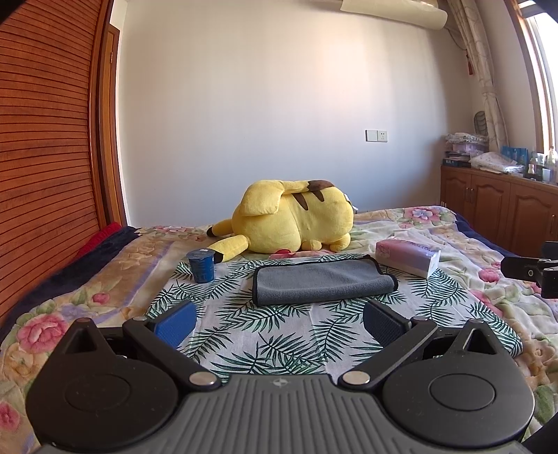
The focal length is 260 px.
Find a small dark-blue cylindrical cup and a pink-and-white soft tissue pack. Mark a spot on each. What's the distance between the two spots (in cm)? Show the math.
Small dark-blue cylindrical cup: at (200, 259), depth ≈ 53.7 cm
Pink-and-white soft tissue pack: at (411, 257), depth ≈ 53.6 cm
Difference across the image ≈ 46.7 cm
Depth difference = 53.7 - 53.6 = 0.1 cm
Distance = √(difference across the image² + depth difference²) = √(46.7² + 0.1²) = 46.7 cm
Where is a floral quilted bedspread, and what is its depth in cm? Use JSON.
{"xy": [121, 292], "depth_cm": 50.8}
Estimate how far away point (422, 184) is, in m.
1.713
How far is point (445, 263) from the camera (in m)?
0.615
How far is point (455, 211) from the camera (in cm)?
155.8
